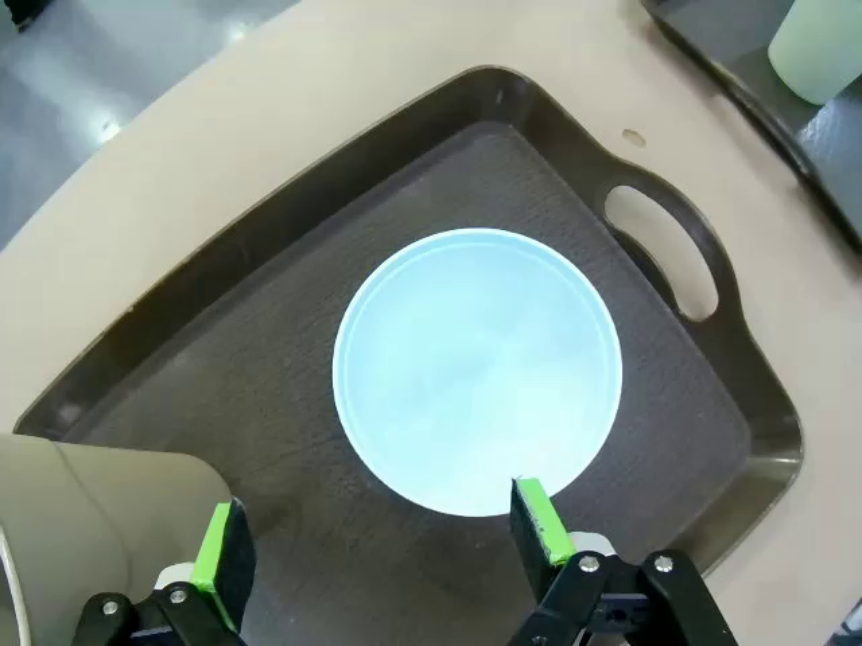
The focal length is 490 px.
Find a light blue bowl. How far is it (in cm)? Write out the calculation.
Location: (478, 370)
Edge pixels: (333, 372), (621, 372)
Size in the image = 621 − 333 = 288 px
True size ≈ 11.3 cm
Depth = focal length × true size / size in the image = 490 × 11.3 / 288 = 19.2 cm
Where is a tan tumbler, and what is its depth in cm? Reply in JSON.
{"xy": [94, 525], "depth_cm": 11.5}
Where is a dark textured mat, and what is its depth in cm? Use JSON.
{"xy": [256, 390], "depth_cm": 24.2}
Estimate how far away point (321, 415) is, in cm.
23.9
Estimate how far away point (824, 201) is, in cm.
24.3
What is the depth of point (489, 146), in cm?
26.2
